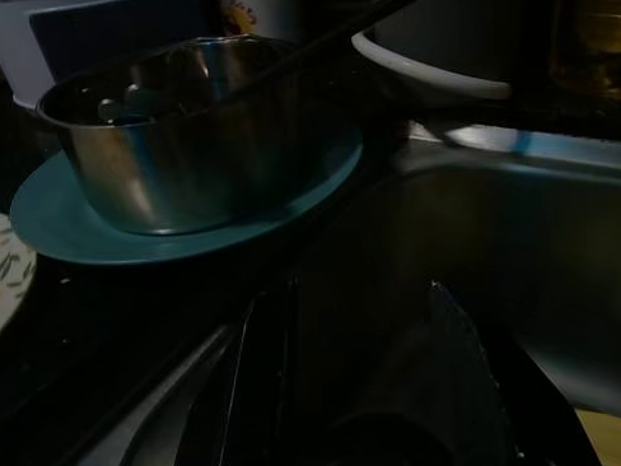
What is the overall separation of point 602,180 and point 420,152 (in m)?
0.127

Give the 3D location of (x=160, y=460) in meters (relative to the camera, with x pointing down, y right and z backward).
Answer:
(0.100, -0.066, -0.229)

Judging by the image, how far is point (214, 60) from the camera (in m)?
0.344

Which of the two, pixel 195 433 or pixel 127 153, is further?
pixel 127 153

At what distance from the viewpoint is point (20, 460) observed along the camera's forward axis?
7.76 inches

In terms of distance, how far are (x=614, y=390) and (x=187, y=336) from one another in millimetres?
324

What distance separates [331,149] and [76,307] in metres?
0.166

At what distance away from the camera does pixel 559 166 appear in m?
0.347

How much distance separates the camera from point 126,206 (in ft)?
0.923

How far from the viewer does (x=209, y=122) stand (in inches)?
10.09

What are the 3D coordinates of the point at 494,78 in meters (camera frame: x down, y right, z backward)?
(-0.115, 0.137, -0.376)

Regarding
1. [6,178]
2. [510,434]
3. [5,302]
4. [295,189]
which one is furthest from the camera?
[6,178]

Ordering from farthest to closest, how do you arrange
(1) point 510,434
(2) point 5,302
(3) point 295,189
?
1. (3) point 295,189
2. (2) point 5,302
3. (1) point 510,434

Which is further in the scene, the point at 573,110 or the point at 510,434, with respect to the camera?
the point at 573,110

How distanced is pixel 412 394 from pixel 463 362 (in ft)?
1.135

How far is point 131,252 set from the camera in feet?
0.838

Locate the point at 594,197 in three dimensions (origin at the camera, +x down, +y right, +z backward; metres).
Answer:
(-0.023, 0.188, -0.334)

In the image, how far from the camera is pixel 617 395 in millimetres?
381

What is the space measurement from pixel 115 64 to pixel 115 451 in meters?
0.242

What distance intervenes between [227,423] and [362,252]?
29.4 centimetres

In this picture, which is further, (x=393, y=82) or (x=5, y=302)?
(x=393, y=82)

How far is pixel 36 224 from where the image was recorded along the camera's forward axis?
28.4cm

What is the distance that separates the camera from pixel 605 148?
0.341 meters
